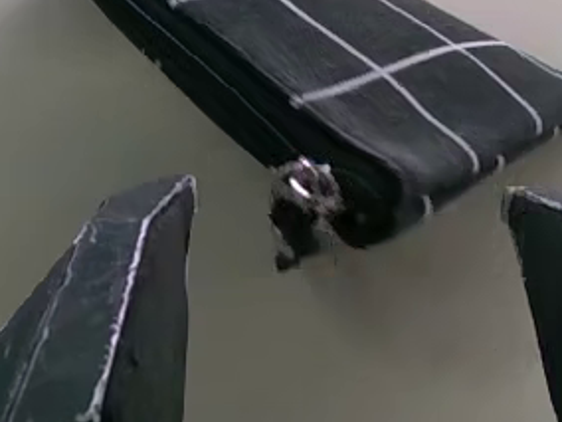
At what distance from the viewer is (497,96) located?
0.182 m

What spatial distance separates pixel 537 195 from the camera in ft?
0.317

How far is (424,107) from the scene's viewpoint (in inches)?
6.37

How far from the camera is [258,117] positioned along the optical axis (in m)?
0.146

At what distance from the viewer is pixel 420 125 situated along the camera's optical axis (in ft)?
0.501

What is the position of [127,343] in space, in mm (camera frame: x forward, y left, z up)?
(67, 13, -11)

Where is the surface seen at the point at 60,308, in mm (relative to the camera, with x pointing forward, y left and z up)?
(69, 19, -8)

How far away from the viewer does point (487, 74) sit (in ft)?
0.624

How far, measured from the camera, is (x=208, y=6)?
0.536ft

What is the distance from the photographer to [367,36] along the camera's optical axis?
0.184 meters

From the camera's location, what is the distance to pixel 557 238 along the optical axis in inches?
3.52
